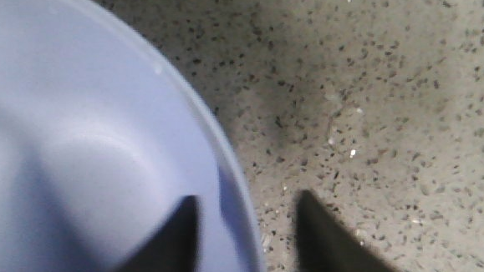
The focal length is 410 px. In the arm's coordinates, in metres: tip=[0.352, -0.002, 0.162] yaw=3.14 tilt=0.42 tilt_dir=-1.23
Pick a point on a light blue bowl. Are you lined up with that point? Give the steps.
Light blue bowl: at (97, 136)
Where the gripper would land: (266, 199)
Gap right in the image ≈ -0.059 m
Gap up in the image ≈ 0.026 m
Image right, in the arm's axes = (cos(yaw), sin(yaw)) = (cos(3.14), sin(3.14)) = (-1.000, 0.002)
Image up, in the arm's axes = (-sin(yaw), cos(yaw)) = (-0.002, -1.000)
Move = gap right * image right + gap up * image up = -0.059 * (-1.000, 0.002) + 0.026 * (-0.002, -1.000) = (0.059, -0.026) m
Goal = tip + move = (0.352, -0.002) + (0.059, -0.026) = (0.411, -0.028) m
Length of the move = sqrt(0.059^2 + (-0.026)^2) = 0.064 m
Lined up (within 0.02 m)? 0.064 >= 0.02, so no
